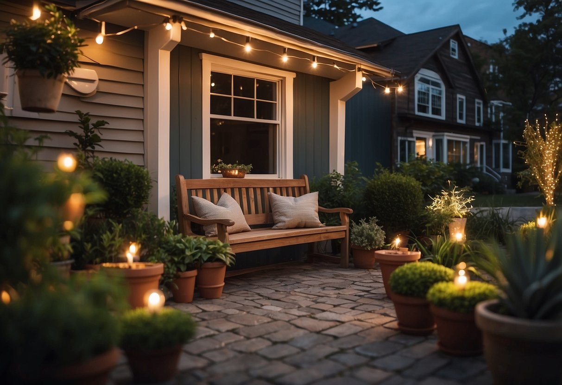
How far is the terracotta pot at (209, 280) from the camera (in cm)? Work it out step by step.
Edges: (211, 262), (211, 299)
Physical span ≈ 32.6 cm
Span in the image = 299 - 262 = 37 px
Focal length ≈ 500 px
Depth = focal length * physical span / span in the image = 500 * 32.6 / 37 = 440.5 cm
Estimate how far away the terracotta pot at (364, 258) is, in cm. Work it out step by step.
Edges: (352, 257), (375, 257)
Physical span ≈ 27.1 cm
Span in the image = 375 - 352 = 23 px
Depth = focal length * physical span / span in the image = 500 * 27.1 / 23 = 589.1 cm
